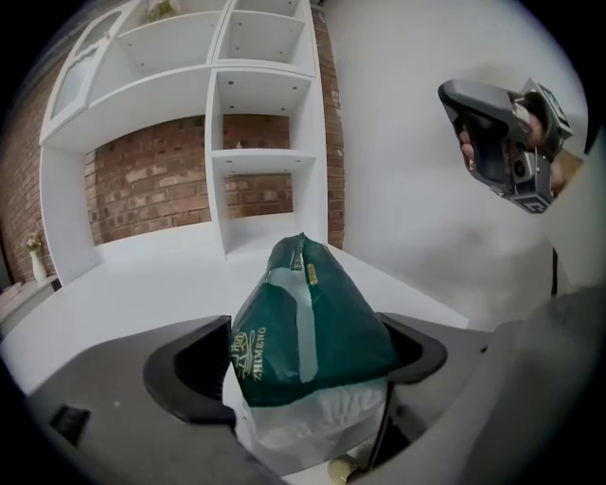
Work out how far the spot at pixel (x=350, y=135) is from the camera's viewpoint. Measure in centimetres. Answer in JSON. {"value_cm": 64.6}
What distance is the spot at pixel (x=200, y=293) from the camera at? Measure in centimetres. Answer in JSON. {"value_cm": 23.5}
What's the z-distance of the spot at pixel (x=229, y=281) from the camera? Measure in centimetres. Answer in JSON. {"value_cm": 27.2}
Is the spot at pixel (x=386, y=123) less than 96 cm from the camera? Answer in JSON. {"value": true}
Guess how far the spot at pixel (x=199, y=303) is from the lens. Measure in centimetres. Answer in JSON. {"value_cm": 20.8}
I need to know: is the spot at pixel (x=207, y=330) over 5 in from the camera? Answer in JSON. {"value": false}
